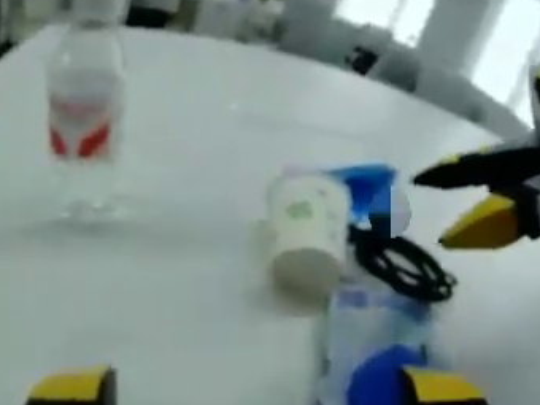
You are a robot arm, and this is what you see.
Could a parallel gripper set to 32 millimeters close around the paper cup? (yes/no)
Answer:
no
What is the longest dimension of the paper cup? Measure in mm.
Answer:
98
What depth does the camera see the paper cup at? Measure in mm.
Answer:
252
